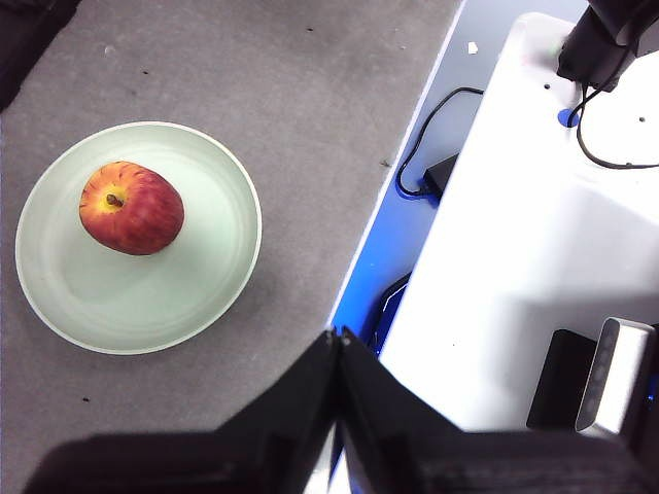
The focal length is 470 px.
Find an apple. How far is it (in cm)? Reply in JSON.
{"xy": [132, 209], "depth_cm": 35.5}
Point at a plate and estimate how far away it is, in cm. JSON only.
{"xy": [186, 279], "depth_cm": 39.8}
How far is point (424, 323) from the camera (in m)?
0.389
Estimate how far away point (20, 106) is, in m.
0.443
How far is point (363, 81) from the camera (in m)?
0.452
